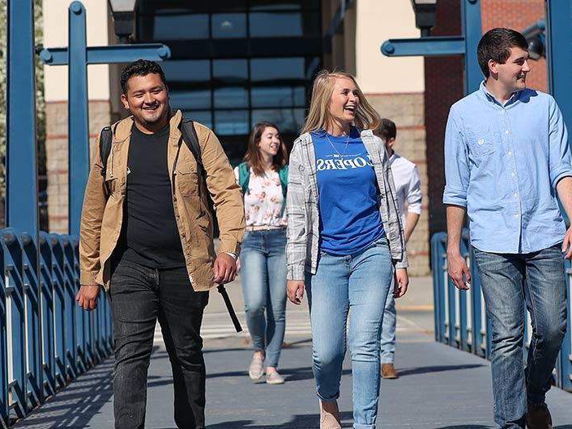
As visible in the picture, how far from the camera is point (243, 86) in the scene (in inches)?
1494

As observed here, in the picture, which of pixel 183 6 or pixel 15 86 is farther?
pixel 183 6

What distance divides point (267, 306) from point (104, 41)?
56.6 feet

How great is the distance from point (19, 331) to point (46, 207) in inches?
1205

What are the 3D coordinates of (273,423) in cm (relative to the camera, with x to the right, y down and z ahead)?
(-6, 102, 752)

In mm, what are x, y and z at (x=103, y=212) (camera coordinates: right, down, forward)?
(-697, -8, 5897)

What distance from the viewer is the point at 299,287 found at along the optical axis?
604 centimetres

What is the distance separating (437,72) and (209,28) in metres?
6.46

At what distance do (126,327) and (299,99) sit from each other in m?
32.3

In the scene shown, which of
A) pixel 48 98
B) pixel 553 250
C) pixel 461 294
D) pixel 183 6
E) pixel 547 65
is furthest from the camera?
pixel 183 6

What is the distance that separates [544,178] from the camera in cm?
587

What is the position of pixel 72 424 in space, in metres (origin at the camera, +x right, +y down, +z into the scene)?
(-1.06, 1.04, 7.67)

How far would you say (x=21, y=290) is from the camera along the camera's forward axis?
840cm

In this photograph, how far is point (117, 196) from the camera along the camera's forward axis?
5810mm

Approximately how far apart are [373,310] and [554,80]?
395cm

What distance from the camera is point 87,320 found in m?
11.8

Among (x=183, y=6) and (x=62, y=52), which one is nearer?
(x=62, y=52)

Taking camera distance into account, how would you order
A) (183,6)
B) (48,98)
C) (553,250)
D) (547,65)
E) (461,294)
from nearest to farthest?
(553,250) < (547,65) < (461,294) < (48,98) < (183,6)

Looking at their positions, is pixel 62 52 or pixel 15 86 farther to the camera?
pixel 62 52

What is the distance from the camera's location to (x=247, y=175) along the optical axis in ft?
33.4

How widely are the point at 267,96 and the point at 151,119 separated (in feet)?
105

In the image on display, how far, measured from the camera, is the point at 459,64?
3426 cm

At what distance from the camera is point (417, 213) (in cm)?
924
